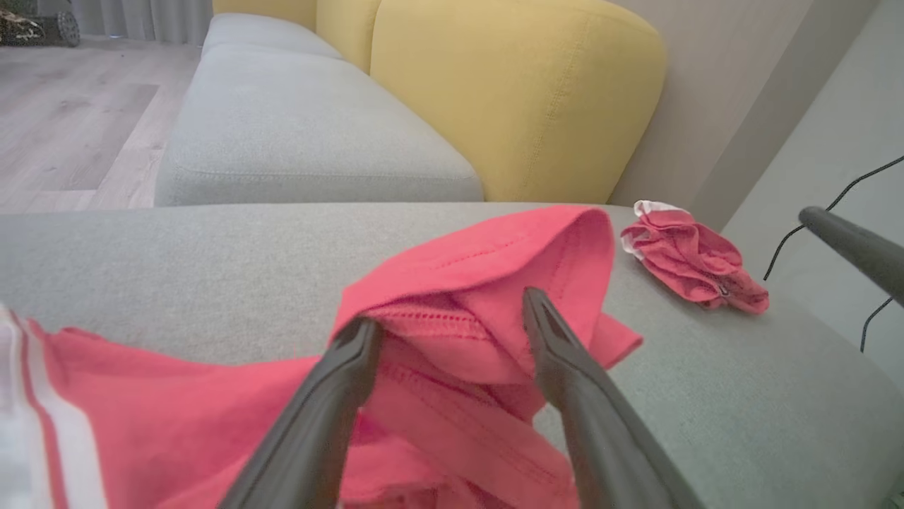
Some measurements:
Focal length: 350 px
**Question:** From the viewpoint of someone looking out from the camera, is the grey cushion located at (202,283) on their right or left?
**Answer:** left

**Question:** The grey cushion located at (202,283) lands on which side, right or left, if the image is flipped side-to-side?
**Answer:** right

